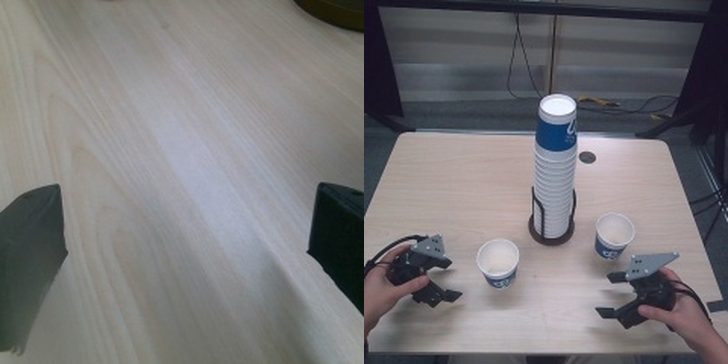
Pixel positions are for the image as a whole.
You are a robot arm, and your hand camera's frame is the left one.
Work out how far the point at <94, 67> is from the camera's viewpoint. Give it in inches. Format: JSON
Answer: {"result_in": 7.4}
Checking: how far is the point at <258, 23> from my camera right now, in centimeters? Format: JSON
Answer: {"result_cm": 19.7}
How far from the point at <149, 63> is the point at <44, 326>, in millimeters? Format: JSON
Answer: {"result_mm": 144}
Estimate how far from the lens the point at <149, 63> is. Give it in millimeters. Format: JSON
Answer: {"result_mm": 187}
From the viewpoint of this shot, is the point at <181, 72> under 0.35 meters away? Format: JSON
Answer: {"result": true}
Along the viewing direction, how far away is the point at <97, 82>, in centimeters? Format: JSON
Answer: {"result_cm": 18.3}
